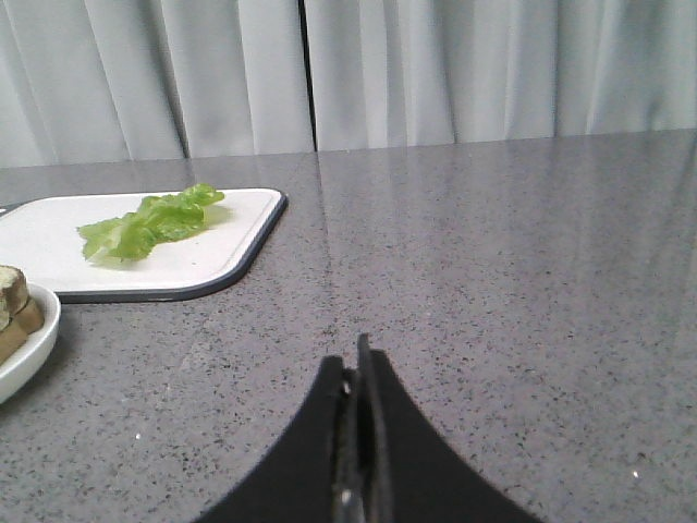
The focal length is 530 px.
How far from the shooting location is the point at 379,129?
0.760 m

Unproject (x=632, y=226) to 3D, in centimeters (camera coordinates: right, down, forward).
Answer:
(23.8, -1.9, 44.9)

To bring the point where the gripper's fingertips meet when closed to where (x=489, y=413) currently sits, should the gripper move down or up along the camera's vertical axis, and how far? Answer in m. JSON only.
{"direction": "down", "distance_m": 0.047}

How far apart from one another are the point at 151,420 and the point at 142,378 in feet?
0.128

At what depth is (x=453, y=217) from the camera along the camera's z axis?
1.635ft

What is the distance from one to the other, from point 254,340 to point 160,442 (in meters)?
0.088

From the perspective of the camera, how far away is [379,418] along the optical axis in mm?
85

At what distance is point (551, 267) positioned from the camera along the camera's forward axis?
0.392 metres

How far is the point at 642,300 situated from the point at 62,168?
2.511 ft

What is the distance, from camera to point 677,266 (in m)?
0.380

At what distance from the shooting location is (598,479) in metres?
0.222

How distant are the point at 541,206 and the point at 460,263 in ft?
0.474

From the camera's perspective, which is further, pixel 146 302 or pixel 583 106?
pixel 583 106

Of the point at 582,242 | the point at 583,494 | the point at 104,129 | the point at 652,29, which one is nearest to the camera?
the point at 583,494

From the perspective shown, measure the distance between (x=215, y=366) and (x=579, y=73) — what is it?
0.625 meters

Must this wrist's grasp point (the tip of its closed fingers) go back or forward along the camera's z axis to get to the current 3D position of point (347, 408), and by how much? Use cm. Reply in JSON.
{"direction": "back", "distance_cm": 2.5}

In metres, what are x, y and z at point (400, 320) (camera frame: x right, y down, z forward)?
(0.035, 0.046, 0.341)

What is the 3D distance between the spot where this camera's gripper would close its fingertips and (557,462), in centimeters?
15.6

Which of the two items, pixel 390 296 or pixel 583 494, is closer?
pixel 583 494

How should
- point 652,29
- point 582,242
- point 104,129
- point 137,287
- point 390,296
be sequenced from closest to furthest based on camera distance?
1. point 390,296
2. point 137,287
3. point 582,242
4. point 652,29
5. point 104,129

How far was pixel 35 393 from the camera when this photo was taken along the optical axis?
11.85 inches

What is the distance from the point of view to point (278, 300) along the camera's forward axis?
377 mm

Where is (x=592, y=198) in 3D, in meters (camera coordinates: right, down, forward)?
(0.235, -0.048, 0.512)

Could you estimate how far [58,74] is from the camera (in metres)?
0.763

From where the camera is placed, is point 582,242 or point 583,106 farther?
point 583,106

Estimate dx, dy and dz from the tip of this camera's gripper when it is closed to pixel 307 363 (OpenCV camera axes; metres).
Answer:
(-0.025, 0.034, 0.191)

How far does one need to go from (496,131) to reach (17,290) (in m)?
0.606
